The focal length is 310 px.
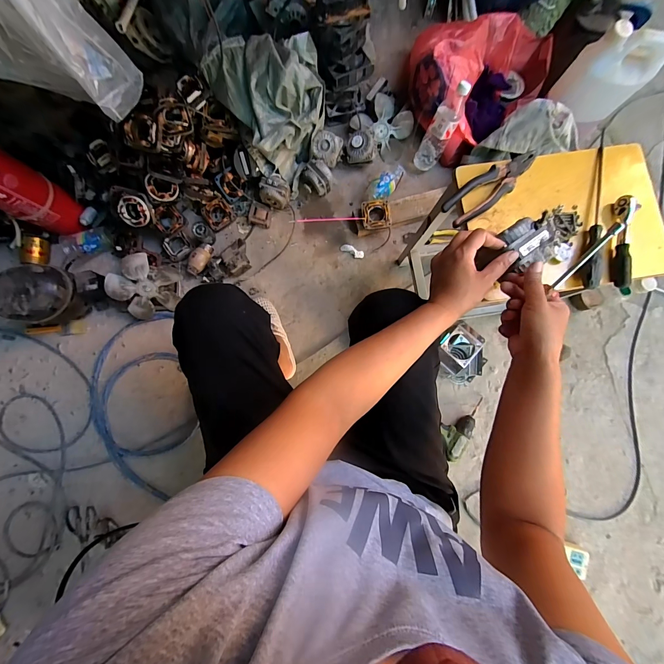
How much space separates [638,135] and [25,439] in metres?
2.093

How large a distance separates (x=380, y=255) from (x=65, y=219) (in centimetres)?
90.7

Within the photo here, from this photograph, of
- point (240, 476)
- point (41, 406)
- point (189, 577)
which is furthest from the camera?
point (41, 406)

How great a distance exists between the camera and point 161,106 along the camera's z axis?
78.1 cm

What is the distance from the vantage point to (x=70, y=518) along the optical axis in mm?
869

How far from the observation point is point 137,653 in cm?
13.1

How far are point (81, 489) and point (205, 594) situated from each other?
1.030 metres

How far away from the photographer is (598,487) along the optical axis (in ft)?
2.923

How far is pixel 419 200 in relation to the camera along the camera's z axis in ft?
2.986

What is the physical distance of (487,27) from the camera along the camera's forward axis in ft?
2.726

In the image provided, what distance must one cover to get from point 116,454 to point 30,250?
631 millimetres

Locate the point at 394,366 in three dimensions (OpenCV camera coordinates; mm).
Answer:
(76, 43, 376)

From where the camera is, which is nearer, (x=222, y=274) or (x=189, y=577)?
(x=189, y=577)

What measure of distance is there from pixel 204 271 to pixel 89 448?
0.606 meters

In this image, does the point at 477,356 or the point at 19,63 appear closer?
the point at 19,63

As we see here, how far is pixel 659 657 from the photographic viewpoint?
830 millimetres

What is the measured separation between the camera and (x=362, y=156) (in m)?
0.899

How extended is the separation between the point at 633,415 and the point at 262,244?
122.1cm

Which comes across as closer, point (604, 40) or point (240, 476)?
point (240, 476)

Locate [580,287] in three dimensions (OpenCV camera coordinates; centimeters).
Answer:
(40.2, -7.1, 49.7)

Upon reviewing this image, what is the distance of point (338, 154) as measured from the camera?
91.2 cm

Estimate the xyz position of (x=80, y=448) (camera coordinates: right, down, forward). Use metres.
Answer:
(-0.727, 0.338, 0.889)

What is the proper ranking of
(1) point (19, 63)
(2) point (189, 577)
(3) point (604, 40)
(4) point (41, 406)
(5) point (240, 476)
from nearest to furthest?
(2) point (189, 577), (5) point (240, 476), (1) point (19, 63), (3) point (604, 40), (4) point (41, 406)
